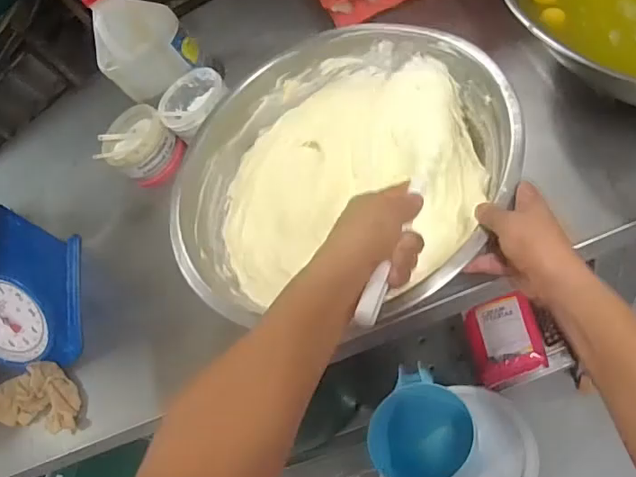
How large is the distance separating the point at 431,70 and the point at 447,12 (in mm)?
277

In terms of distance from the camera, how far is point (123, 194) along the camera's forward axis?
955 millimetres

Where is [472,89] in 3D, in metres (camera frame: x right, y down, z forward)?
(0.179, -0.182, 0.626)

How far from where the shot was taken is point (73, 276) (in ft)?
2.97

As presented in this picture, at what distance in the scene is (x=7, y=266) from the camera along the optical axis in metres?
0.78

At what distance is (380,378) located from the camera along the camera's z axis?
4.204 ft

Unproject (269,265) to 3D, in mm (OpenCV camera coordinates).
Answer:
(-58, 31, 658)

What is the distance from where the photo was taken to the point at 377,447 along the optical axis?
0.81 m

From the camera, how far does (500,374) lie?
1.15 m

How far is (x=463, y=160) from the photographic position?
60.4cm

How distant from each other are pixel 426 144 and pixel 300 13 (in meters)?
0.52

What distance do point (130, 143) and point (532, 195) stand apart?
0.68 meters

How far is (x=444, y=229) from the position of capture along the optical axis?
0.58 m

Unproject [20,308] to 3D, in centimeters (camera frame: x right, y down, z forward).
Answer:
(-48.1, 9.5, 79.2)

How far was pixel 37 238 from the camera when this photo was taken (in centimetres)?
86.3
